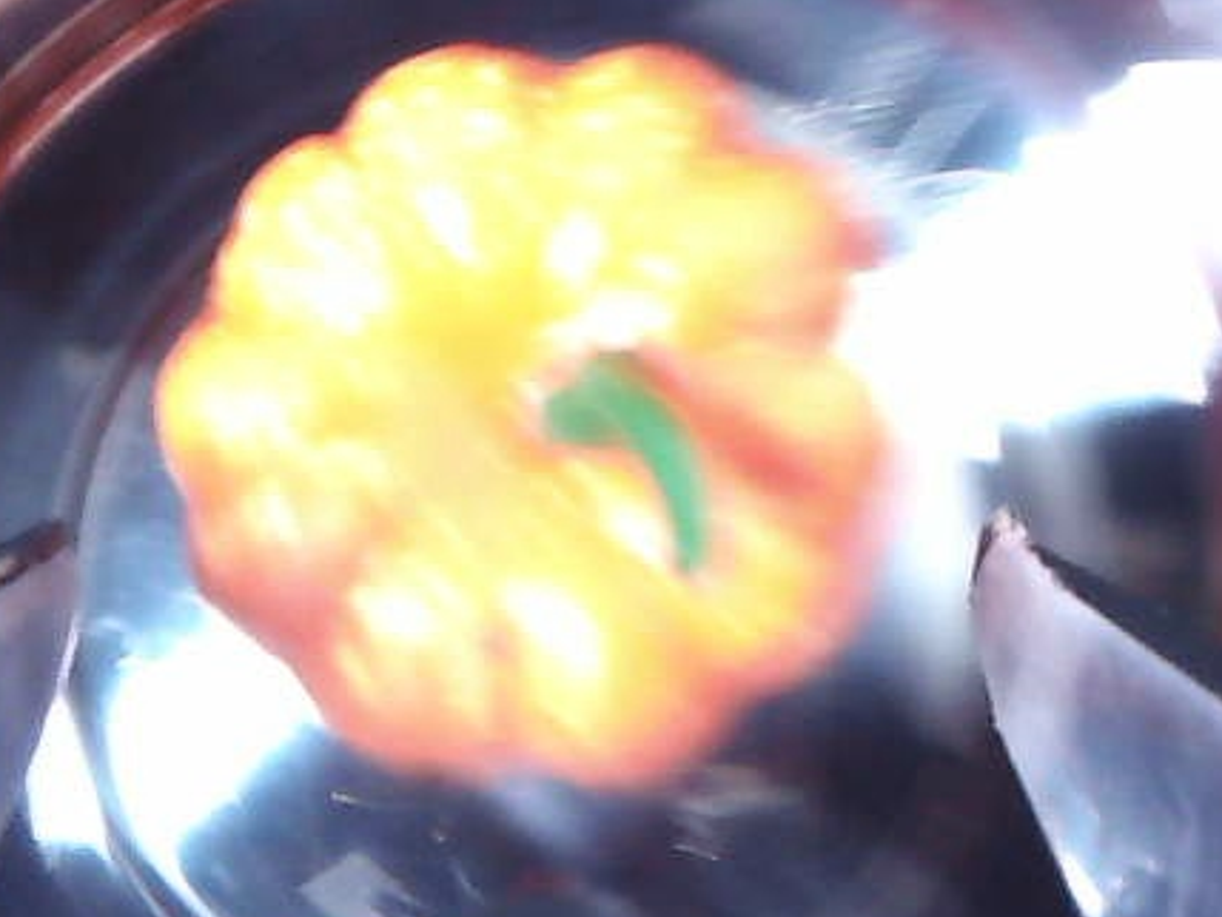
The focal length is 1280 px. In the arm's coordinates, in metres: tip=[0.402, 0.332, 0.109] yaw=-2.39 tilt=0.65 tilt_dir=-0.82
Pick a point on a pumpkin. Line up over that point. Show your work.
Pumpkin: at (534, 408)
Spot straight below the gripper: (528, 556)
Error right in the picture ≈ 0.000 m
Error up in the picture ≈ 0.013 m
Picture right, in the arm's axes = (cos(yaw), sin(yaw)) = (cos(-2.39), sin(-2.39)) = (-0.731, -0.683)
Picture up, in the arm's axes = (-sin(yaw), cos(yaw)) = (0.683, -0.731)
Move = error right * picture right + error up * picture up = 0.000 * (-0.731, -0.683) + 0.013 * (0.683, -0.731) = (0.009, -0.010) m
Target = tip + move = (0.402, 0.332) + (0.009, -0.010) = (0.411, 0.322) m
Distance to move = sqrt(0.009^2 + (-0.010)^2) = 0.013 m
Lined up to begin with (within 0.02 m)? 0.013 < 0.02, so yes
